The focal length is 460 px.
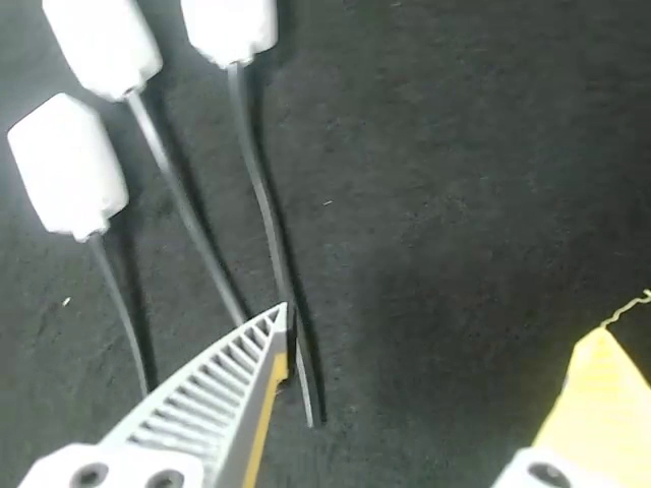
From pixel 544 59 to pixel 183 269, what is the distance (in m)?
0.144

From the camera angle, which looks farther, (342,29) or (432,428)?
(342,29)

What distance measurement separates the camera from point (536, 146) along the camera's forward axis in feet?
0.488

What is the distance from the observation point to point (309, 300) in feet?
0.523

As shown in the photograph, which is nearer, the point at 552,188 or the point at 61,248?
the point at 552,188

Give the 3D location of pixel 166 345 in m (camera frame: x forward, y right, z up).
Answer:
(0.170, -0.054, -0.040)

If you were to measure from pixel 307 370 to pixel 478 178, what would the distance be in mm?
85

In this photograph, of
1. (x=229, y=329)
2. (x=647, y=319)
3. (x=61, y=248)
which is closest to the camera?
(x=647, y=319)

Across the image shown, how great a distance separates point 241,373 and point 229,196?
8.7 centimetres

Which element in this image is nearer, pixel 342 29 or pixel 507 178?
pixel 507 178

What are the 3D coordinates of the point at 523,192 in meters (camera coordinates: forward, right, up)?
(0.148, 0.066, 0.014)

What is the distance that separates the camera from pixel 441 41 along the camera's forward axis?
0.528 ft

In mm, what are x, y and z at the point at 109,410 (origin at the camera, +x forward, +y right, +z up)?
(173, -76, -64)

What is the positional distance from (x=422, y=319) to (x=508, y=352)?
0.027 metres

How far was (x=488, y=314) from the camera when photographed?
145mm

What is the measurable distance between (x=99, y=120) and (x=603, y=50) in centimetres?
18.3

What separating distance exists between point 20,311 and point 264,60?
14.0 cm

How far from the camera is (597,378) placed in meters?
0.096

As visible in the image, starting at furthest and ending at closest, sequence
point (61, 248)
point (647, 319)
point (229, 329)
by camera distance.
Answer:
point (61, 248), point (229, 329), point (647, 319)

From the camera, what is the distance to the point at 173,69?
18.4 cm

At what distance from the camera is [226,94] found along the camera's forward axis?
0.582ft

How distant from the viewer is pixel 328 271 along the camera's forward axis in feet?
0.522

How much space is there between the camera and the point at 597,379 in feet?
0.314
